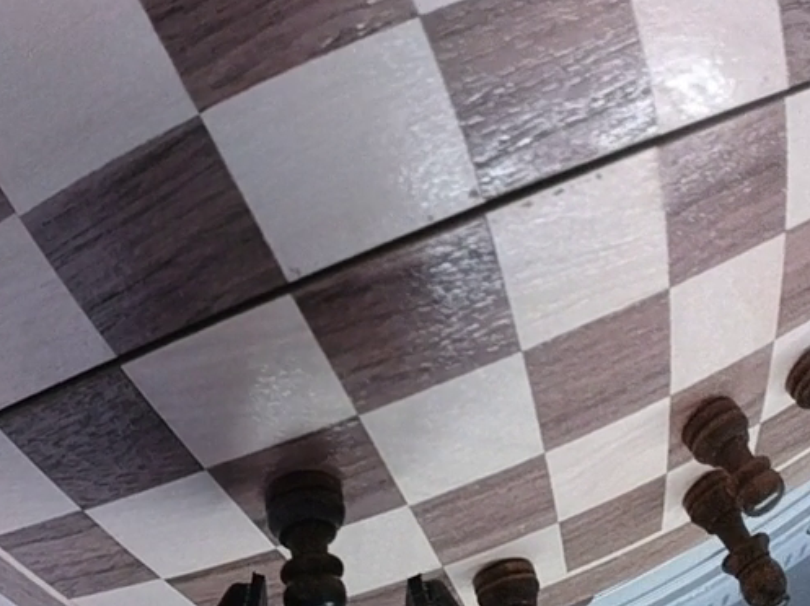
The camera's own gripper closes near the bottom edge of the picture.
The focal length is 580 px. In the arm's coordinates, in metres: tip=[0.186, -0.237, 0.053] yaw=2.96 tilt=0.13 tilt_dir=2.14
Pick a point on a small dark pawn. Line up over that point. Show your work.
Small dark pawn: pixel (303, 499)
Where the gripper would land: (336, 604)
Offset right in the image ≈ -0.005 m
Offset up in the image ≈ 0.008 m
Image right, in the arm's axes = (cos(yaw), sin(yaw)) = (cos(2.96), sin(2.96)) = (-0.984, 0.181)
Image up, in the arm's axes = (-sin(yaw), cos(yaw)) = (-0.181, -0.984)
Move = offset right × image right + offset up × image up = -0.005 × (-0.984, 0.181) + 0.008 × (-0.181, -0.984) = (0.003, -0.009) m
Target = tip + move = (0.186, -0.237) + (0.003, -0.009) = (0.189, -0.246) m
Distance to move = √(0.003² + (-0.009)²) = 0.009 m
Lined up before moving (within 0.02 m)? 0.009 < 0.02, so yes
